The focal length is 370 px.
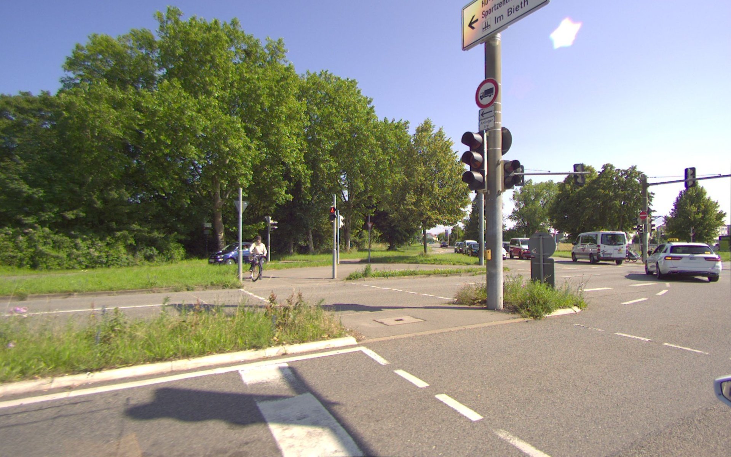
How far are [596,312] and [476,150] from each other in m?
3.82

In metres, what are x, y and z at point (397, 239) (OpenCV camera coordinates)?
(4.46, 1.23, 56.69)

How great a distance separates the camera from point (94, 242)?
20942mm

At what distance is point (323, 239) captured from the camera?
66849 mm

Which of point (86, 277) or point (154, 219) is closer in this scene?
point (86, 277)

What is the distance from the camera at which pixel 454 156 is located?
1099 inches

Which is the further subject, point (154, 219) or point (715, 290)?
point (154, 219)

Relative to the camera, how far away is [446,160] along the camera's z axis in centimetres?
2609

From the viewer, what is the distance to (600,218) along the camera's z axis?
58846mm

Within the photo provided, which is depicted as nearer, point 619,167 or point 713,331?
point 713,331

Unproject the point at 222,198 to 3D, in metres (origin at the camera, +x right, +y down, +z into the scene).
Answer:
(-11.07, -2.35, 28.48)

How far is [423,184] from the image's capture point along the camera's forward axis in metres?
27.7

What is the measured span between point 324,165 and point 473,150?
24.3 meters

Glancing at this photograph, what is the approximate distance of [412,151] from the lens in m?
28.1

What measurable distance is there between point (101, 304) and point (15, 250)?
15.4 meters

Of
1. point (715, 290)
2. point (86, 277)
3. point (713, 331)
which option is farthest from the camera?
point (86, 277)

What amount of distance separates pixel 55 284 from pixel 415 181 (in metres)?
19.9

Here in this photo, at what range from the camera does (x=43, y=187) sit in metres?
19.9

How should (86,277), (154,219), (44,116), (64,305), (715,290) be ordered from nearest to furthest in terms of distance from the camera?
(64,305), (715,290), (86,277), (154,219), (44,116)

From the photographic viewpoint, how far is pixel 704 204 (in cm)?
5529

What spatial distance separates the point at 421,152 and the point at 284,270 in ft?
44.6

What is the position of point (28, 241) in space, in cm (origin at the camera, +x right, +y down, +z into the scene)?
(-1754, 50, 1935)

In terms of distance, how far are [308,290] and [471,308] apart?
542cm
